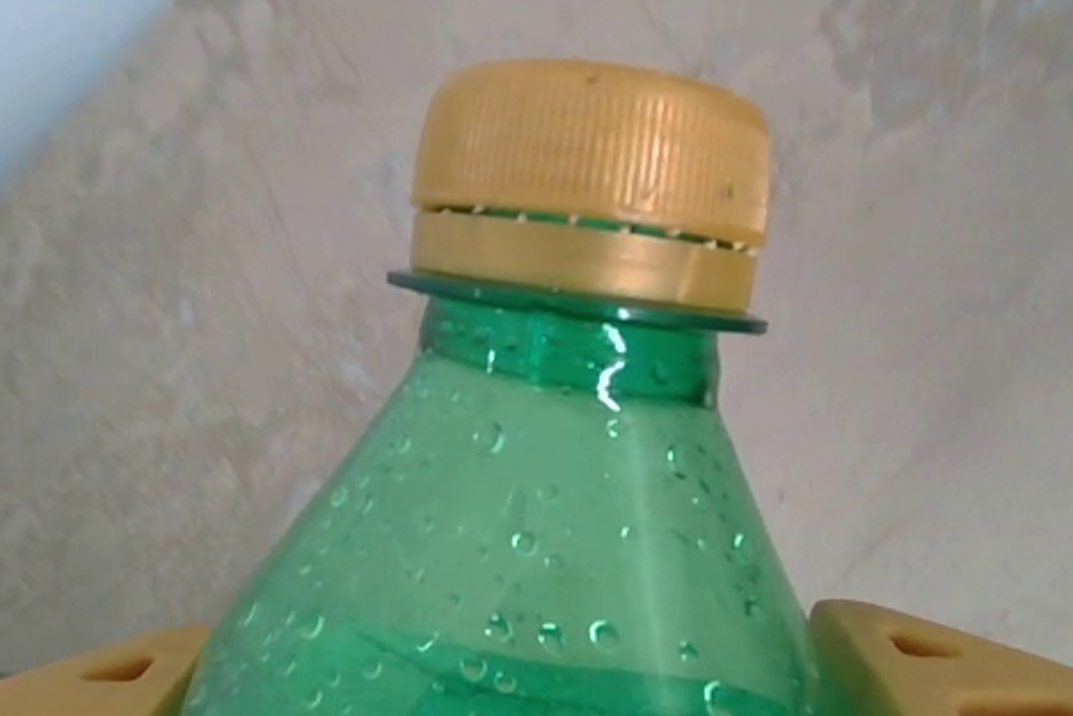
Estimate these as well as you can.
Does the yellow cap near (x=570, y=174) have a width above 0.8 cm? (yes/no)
Yes.
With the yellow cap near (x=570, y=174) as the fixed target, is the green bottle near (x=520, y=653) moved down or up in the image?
Up.
